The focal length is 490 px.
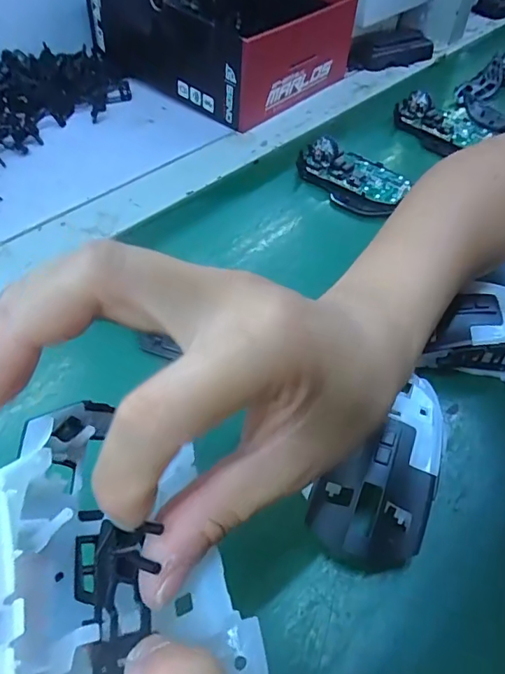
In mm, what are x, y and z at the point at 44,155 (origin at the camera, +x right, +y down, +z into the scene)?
(-197, -172, 466)

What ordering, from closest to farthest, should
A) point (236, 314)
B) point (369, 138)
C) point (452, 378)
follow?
1. point (236, 314)
2. point (452, 378)
3. point (369, 138)

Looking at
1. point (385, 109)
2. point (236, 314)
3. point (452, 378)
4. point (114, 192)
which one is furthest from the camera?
point (385, 109)

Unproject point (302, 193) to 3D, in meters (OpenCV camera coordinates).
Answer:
(0.045, -0.128, 0.431)

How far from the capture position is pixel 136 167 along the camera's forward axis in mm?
455

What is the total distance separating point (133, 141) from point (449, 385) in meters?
0.381

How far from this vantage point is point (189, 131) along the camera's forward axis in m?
0.497

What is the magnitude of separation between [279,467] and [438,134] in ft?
1.452

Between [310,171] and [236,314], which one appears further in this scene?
[310,171]

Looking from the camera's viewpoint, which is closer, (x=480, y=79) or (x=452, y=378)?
(x=452, y=378)

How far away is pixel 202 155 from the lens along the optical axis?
464mm

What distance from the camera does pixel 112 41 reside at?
55.1cm

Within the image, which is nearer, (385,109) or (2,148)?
(2,148)

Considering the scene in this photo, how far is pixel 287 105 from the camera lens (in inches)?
20.45

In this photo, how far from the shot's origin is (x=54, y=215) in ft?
1.352

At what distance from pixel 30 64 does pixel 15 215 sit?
0.751 feet

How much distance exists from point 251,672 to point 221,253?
1.057 feet

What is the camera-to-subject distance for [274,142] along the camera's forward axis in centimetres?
48.8

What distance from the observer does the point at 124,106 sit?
0.532 metres

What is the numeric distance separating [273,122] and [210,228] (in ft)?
0.537

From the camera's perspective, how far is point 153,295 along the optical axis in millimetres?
129

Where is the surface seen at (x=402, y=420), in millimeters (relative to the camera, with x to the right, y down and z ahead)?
(76, 42, 248)

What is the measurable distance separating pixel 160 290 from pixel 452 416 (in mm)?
222
